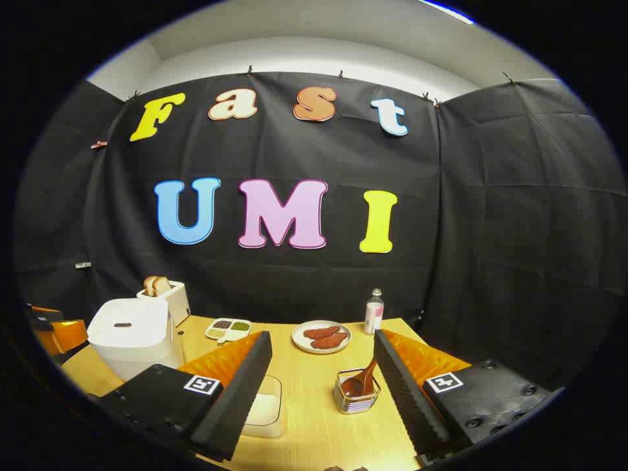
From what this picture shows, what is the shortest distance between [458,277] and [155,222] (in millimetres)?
1433

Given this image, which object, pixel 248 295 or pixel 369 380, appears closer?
pixel 369 380

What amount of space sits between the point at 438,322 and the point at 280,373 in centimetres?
84.2

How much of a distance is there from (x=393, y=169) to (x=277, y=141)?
578 millimetres

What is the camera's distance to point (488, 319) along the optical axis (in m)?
0.604

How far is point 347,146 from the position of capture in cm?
89.9

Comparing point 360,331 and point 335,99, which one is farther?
point 335,99

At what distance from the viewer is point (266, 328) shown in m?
0.697

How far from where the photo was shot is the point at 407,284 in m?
0.948

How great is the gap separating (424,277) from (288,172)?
88.4 cm

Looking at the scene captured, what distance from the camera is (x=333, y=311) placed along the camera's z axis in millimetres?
876

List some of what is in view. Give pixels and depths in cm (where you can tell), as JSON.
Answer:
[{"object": "toaster", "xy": [167, 297]}, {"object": "white rice cooker", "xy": [128, 334]}, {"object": "small bottle", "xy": [374, 312], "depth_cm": 64.4}, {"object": "wire chopstick holder", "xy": [358, 402]}]

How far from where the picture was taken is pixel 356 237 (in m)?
0.891

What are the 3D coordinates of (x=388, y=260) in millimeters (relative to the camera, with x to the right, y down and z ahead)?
(344, 132, 922)

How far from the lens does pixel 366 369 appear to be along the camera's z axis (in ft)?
1.120

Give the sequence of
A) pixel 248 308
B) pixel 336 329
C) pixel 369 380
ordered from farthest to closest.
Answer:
pixel 248 308, pixel 336 329, pixel 369 380

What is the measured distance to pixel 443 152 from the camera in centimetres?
97.7

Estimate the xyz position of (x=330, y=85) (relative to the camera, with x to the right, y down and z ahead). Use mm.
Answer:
(77, -966, 890)
